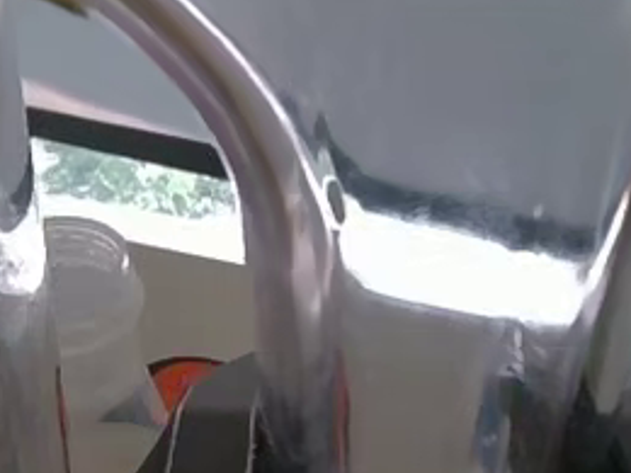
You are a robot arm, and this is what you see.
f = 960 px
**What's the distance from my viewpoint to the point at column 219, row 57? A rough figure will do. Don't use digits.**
seven centimetres

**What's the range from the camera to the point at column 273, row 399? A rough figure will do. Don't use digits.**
eight centimetres

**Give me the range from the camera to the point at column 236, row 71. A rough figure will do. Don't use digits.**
seven centimetres

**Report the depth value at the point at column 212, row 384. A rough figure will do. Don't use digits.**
seven centimetres

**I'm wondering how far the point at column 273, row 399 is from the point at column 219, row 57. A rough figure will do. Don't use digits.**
three centimetres

